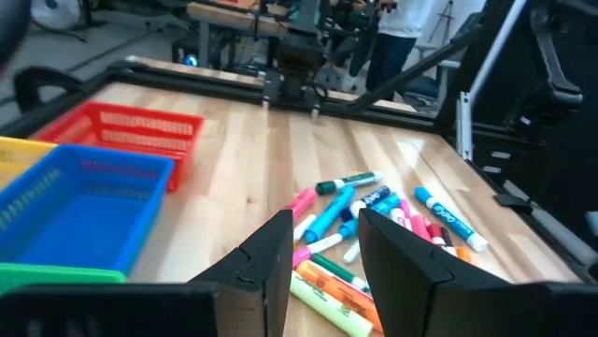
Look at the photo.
Q: What is the depth value of point [132, 238]?
A: around 0.230 m
Q: Distance of point [220, 17] from camera < 3.9 m? Yes or no?
A: yes
Q: What distance is point [110, 17] from the camera at?
A: around 3.929 m
Q: If I'm looking through this camera, how far away is point [163, 108]?
A: around 0.546 m
Q: I want the one farther from the camera, point [277, 290] or point [195, 145].
A: point [195, 145]
